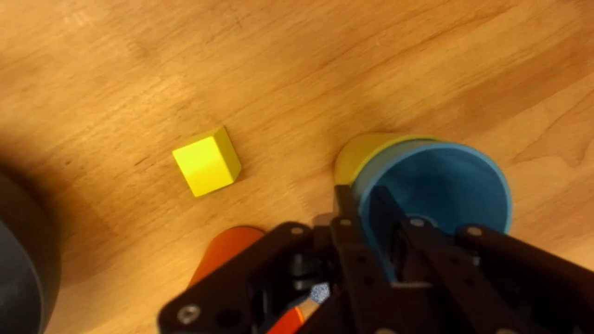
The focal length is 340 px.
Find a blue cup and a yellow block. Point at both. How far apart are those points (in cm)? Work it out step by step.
Blue cup: pixel (442, 179), depth ≈ 20.2 cm
Yellow block: pixel (207, 159), depth ≈ 21.6 cm
Gap across the image ≈ 14.4 cm
Depth gap = 21.6 - 20.2 = 1.4 cm
Distance = √(gap across the image² + depth gap²) = √(14.4² + 1.4²) = 14.5 cm
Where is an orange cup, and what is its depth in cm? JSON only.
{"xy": [234, 240], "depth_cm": 23.7}
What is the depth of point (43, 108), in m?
0.22
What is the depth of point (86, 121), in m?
0.23
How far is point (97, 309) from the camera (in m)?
0.27
